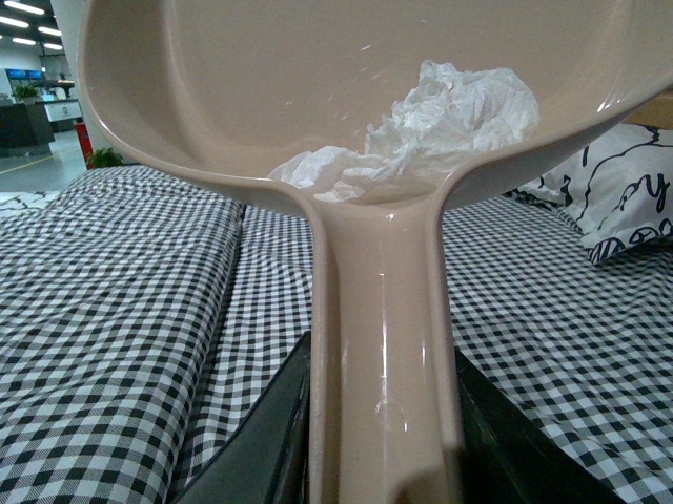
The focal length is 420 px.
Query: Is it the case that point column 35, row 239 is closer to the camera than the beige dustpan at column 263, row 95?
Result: No
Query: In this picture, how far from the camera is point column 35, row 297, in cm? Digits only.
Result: 52.8
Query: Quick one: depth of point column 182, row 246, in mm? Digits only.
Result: 722
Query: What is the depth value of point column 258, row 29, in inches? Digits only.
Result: 7.6
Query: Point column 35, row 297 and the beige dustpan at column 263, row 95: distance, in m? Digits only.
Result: 0.503
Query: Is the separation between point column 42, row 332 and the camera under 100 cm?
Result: Yes
